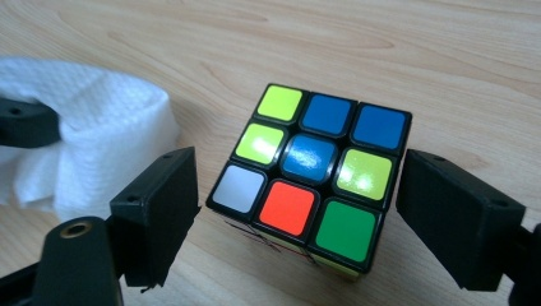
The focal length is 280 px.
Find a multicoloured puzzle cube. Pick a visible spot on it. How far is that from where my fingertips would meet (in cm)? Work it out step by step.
Where the fingertips would meet: at (292, 169), depth ≈ 11.2 cm
Multicoloured puzzle cube: at (303, 189), depth ≈ 9.8 cm
Ahead = object depth - fingertip depth = 9.8 - 11.2 = -1.4 cm
Right of the fingertips ≈ 0.3 cm
Down from the fingertips ≈ 0.6 cm
Straight-line distance = √(ahead² + right² + down²) = √((-1.4)² + 0.3² + 0.6²) = 1.6 cm
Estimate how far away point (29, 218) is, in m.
0.178
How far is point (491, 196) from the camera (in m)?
0.065
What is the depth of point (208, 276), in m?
0.139
